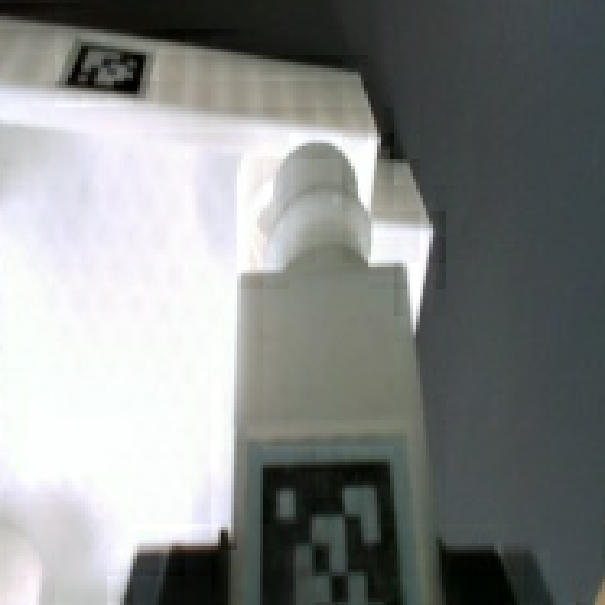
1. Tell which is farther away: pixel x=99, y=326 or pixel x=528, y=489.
Pixel x=528, y=489
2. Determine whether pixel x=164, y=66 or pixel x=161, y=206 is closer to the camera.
Pixel x=164, y=66
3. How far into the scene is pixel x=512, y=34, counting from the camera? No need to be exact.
About 18 cm
